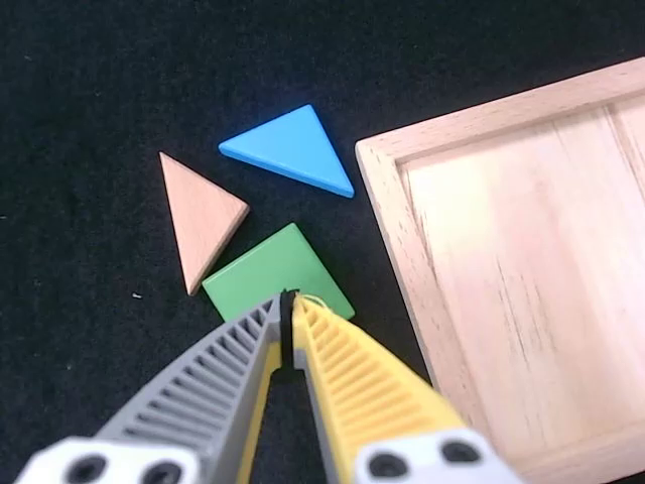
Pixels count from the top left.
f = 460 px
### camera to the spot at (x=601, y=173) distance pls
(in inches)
5.9 inches

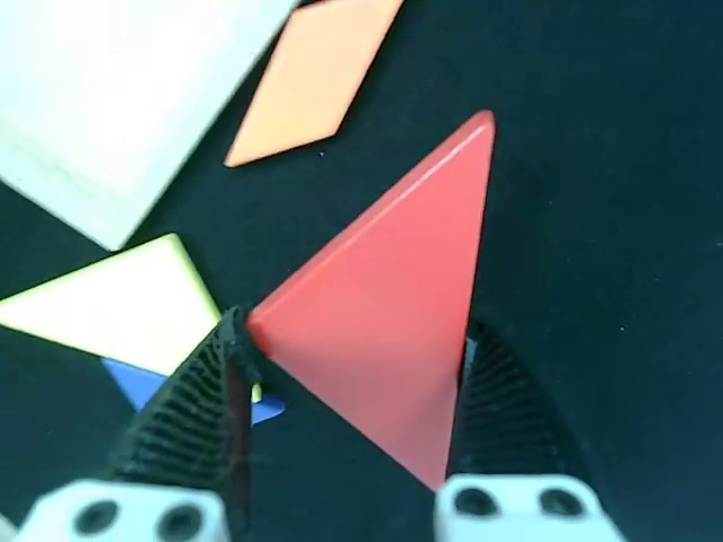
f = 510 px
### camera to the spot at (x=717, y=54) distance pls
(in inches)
6.7 inches

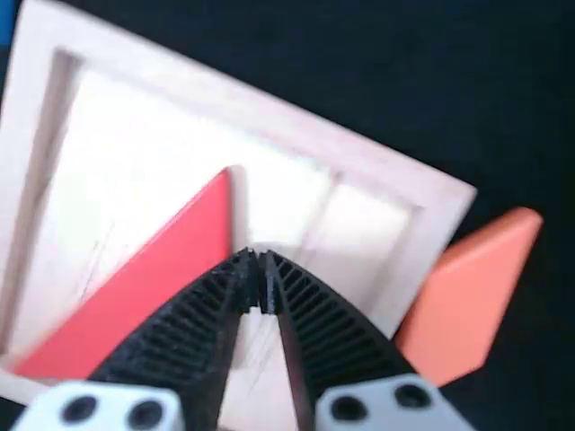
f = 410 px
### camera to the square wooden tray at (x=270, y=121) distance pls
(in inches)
4.6 inches

